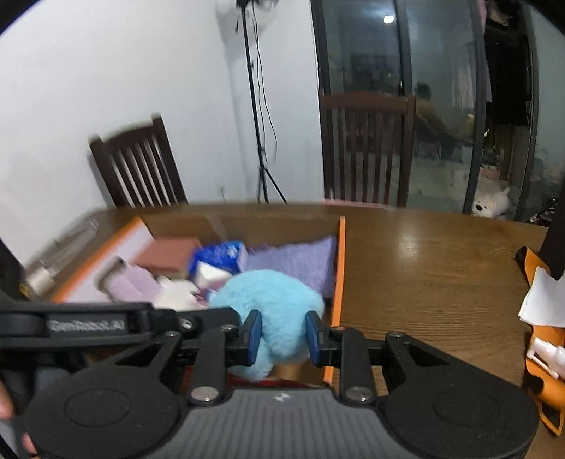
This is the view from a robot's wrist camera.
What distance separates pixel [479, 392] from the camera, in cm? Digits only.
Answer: 4.6
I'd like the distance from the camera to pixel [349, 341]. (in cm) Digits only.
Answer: 8.8
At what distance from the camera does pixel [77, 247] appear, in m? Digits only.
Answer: 0.491
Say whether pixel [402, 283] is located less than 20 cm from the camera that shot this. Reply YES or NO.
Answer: NO
